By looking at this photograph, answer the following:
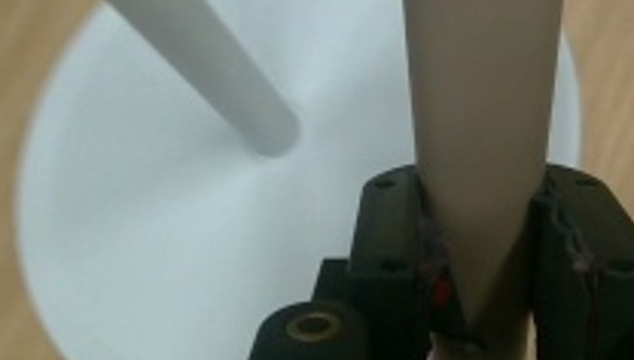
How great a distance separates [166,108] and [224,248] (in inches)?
2.52

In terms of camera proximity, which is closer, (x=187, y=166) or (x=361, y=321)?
(x=361, y=321)

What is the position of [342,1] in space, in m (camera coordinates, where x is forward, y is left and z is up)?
(0.252, -0.011, 0.067)

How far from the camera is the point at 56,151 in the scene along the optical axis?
10.75 inches

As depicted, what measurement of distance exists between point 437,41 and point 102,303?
0.193m

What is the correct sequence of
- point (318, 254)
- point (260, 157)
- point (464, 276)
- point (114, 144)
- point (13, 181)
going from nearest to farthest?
1. point (464, 276)
2. point (318, 254)
3. point (260, 157)
4. point (114, 144)
5. point (13, 181)

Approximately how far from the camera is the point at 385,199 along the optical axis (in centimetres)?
9.3

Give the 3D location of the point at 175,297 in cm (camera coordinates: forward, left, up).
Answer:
(23.3, 4.7, -4.0)

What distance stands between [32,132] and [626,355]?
257mm

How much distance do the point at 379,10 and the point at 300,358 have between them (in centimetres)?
19.8

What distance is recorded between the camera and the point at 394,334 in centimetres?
7.5

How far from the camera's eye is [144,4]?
168 mm

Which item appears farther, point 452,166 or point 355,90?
point 355,90

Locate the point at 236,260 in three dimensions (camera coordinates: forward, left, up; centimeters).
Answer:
(23.0, 2.6, -2.7)

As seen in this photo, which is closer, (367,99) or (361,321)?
(361,321)

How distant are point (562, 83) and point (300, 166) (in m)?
0.093

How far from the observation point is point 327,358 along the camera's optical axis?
66 mm

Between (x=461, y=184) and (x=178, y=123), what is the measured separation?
186 mm

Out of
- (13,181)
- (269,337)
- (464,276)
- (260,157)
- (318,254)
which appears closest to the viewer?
(269,337)

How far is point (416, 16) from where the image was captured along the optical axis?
0.265 ft

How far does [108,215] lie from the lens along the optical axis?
254 mm

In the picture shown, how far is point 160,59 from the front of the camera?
0.897ft

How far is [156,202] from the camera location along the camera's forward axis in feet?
0.818
